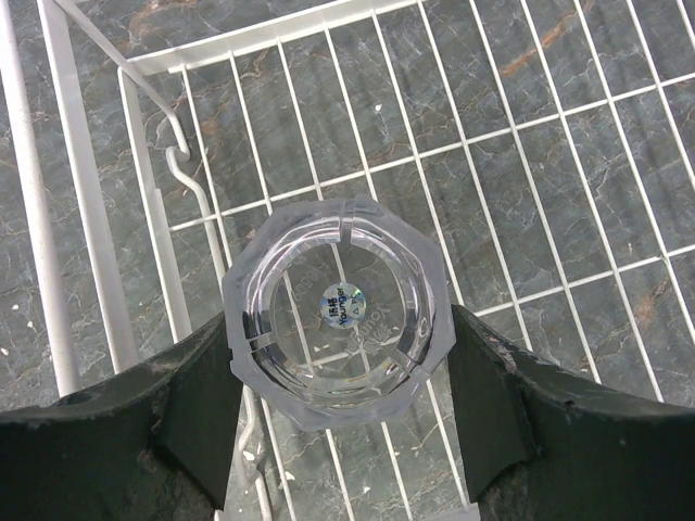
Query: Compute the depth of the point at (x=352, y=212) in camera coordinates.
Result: 0.122 meters.
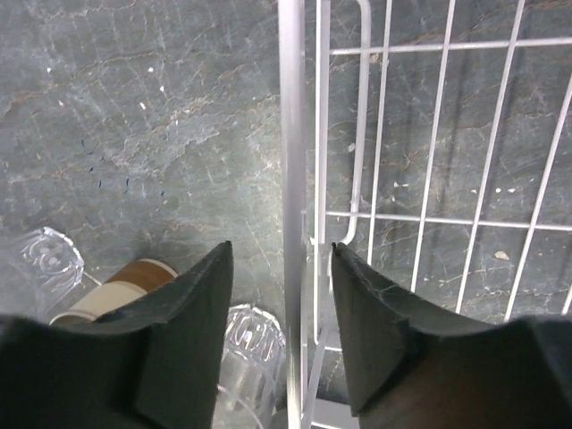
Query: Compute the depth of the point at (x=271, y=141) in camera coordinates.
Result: 0.238 meters.
